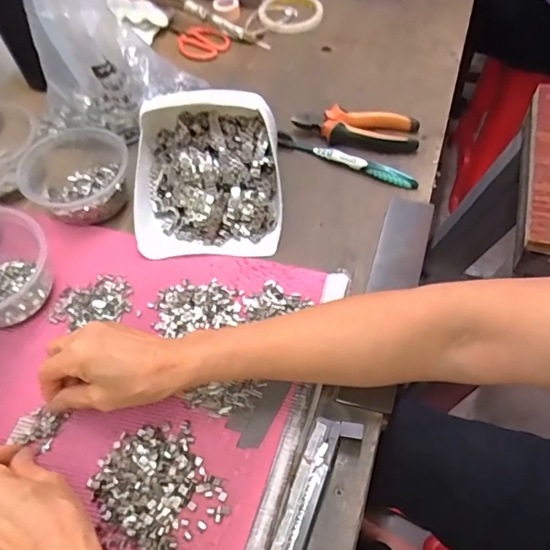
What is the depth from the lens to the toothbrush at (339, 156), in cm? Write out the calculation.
Edges: (277, 135), (418, 186)
Actual size across the line of sight ≈ 17.6 cm
Apparent size = √((418 - 277)² + (186 - 135)²) = 150 px
Focal length ≈ 490 px
Depth = focal length · actual size / apparent size = 490 · 17.6 / 150 = 57.5 cm
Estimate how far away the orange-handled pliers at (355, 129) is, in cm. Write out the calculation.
Edges: (291, 121), (418, 139)
Actual size across the line of sight ≈ 15.8 cm
Apparent size = √((418 - 291)² + (139 - 121)²) = 128 px
Depth = focal length · actual size / apparent size = 490 · 15.8 / 128 = 60.5 cm
